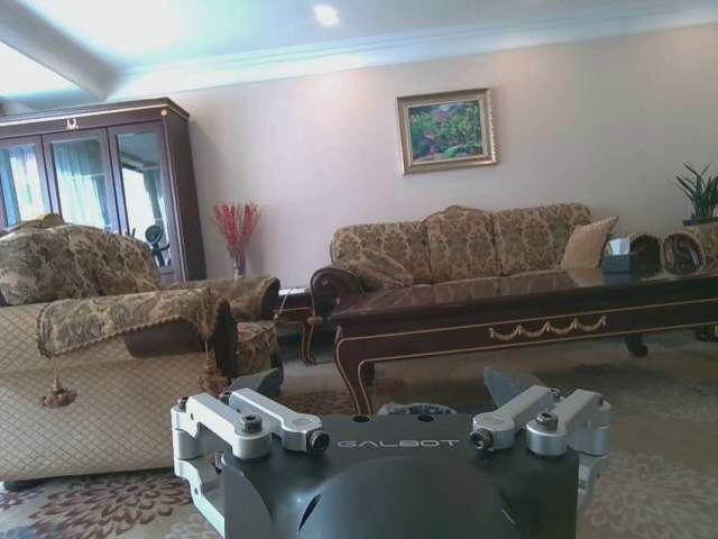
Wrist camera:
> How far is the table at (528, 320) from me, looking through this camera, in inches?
65.8in
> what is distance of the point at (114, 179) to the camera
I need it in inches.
131.1in
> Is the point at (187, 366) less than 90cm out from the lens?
no
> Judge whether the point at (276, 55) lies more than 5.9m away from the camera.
no
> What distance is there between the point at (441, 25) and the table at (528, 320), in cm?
286.5cm
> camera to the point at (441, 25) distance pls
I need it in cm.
352.2cm
